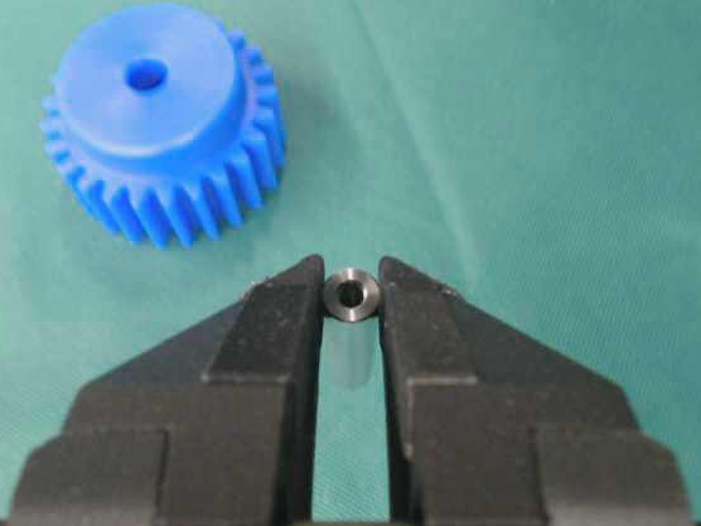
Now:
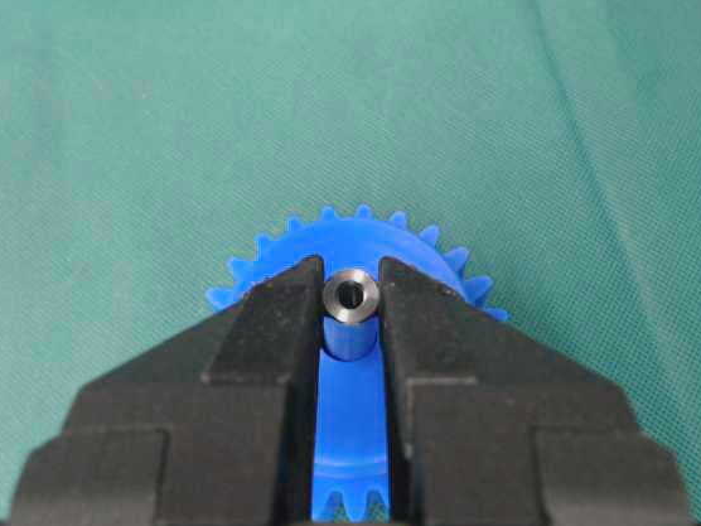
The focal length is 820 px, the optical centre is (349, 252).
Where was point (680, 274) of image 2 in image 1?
[419, 56]
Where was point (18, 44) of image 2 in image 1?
out of view
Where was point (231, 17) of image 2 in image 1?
out of view
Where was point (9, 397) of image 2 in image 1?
out of view
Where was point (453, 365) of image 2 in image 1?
on the gripper
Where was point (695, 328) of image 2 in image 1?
[430, 89]
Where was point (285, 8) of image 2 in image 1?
out of view
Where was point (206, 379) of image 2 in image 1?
on the gripper
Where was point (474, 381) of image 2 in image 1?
on the gripper
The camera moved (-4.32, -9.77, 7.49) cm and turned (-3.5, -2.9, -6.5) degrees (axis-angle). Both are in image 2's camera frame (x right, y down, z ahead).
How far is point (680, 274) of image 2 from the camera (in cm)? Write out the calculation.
In image 1: (419, 56)
Lens distortion: small
With the camera's turn undone = (419, 56) rotated by (3.5, 2.9, 6.5) degrees = (488, 13)
Disparity in y = 13 - 274 = -261 px
Pixels from centre = 13 - 252 = -239 px
Depth = (focal length * move down - pixels from centre * move ahead) / disparity = (820 * (-9.77) - (-239) * 7.49) / (-261) = (-8011.4 - (-1790.11)) / (-261) = -6221.29 / (-261) = 23.8 cm
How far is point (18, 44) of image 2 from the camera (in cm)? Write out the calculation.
In image 1: out of view, so can't triangulate
Depth ≈ 27.9 cm
